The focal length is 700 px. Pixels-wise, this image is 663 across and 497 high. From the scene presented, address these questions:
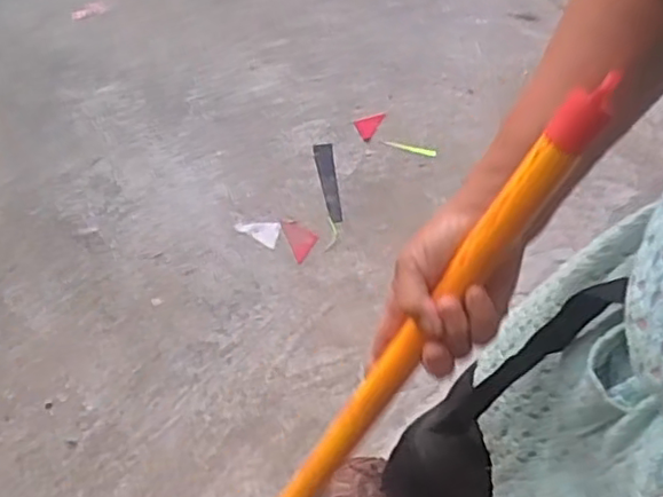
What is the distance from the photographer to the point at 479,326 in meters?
0.479

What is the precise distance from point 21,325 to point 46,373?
5.17 inches

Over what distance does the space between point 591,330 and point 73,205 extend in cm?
120.8

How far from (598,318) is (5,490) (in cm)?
100.7

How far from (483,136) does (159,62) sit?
813 millimetres

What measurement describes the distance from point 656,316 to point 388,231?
3.691ft

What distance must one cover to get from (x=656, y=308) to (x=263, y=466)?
0.950m

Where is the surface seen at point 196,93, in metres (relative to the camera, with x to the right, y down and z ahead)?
(-0.332, -0.382, 1.666)

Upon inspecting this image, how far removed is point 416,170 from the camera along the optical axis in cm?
153.3

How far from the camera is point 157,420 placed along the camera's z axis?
47.00 inches

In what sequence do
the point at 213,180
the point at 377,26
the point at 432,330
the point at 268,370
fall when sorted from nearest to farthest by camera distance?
the point at 432,330, the point at 268,370, the point at 213,180, the point at 377,26

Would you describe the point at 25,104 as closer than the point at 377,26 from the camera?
Yes

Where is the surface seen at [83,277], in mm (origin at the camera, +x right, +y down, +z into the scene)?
(-496, 59, 1338)

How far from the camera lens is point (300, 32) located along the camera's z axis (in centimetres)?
179.3

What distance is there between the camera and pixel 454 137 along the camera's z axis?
1575mm

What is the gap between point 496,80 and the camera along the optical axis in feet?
5.342

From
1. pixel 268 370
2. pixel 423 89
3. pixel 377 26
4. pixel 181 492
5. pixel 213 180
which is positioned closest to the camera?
pixel 181 492

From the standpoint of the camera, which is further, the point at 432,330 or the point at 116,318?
the point at 116,318

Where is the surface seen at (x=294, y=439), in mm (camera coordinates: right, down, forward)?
(-65, 318, 1192)

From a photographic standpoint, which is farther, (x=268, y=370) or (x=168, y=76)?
(x=168, y=76)

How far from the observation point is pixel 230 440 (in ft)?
3.885

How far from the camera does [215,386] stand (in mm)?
1234

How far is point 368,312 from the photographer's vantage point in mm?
1334
